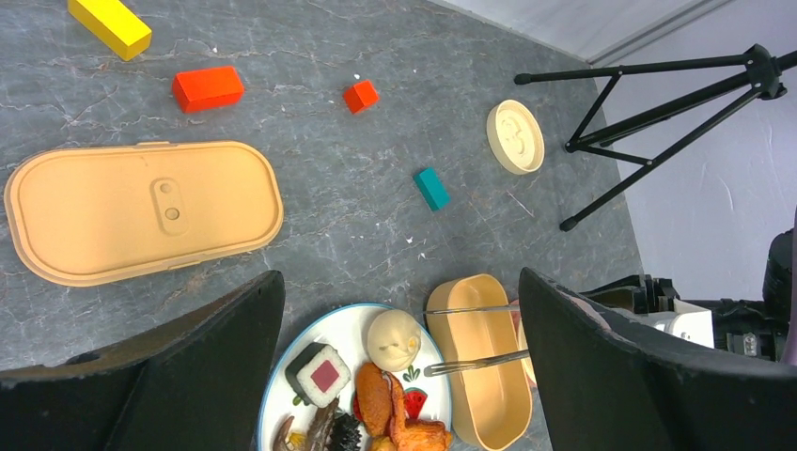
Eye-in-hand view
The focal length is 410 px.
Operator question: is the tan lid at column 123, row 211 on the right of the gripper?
No.
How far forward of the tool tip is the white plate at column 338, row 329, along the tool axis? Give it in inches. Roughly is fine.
4
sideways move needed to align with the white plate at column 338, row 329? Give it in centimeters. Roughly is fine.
6 left
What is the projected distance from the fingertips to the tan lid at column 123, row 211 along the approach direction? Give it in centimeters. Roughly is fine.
12
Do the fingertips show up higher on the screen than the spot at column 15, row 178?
No.
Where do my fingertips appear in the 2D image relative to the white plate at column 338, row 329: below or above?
Above.
